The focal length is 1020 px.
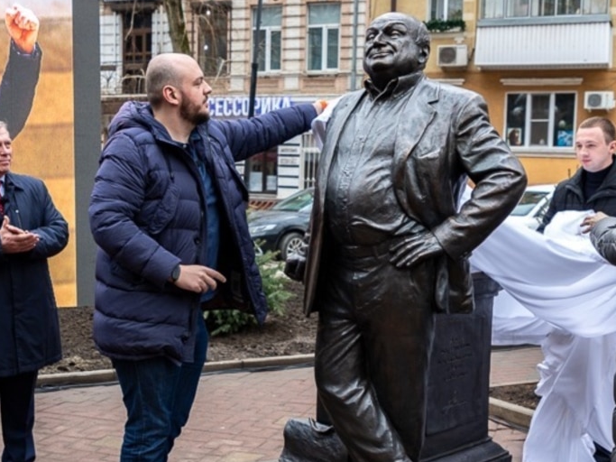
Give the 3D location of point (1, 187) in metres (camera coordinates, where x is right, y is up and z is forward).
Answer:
(-1.60, 0.23, 5.22)

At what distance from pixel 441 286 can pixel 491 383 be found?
411 cm

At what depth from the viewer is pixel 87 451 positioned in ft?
19.4

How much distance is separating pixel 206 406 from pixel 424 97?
3705 millimetres

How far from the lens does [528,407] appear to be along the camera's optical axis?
6.94m

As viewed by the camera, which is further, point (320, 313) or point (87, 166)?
point (87, 166)

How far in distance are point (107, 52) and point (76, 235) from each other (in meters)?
25.1

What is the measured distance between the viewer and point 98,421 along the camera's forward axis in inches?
258

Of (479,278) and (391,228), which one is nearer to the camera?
(391,228)

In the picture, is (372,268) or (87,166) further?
(87,166)

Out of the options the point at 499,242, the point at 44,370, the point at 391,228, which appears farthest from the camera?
the point at 44,370

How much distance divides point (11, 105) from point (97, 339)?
4.48 metres

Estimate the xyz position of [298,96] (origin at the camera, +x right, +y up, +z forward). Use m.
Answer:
(-0.31, 4.02, 30.59)

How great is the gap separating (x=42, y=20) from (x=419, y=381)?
5132 mm

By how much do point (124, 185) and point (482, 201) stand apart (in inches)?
53.0

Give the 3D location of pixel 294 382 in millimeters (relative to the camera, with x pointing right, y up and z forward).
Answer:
(-106, -1175, 7923)

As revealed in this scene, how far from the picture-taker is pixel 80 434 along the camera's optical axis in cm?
627

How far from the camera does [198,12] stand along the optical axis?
97.9 ft

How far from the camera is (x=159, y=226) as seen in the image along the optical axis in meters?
3.97

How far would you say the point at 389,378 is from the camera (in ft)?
13.2

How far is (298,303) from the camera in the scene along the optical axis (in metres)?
11.0

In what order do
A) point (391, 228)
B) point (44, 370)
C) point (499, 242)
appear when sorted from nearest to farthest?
point (391, 228), point (499, 242), point (44, 370)

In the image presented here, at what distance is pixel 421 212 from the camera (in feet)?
12.8
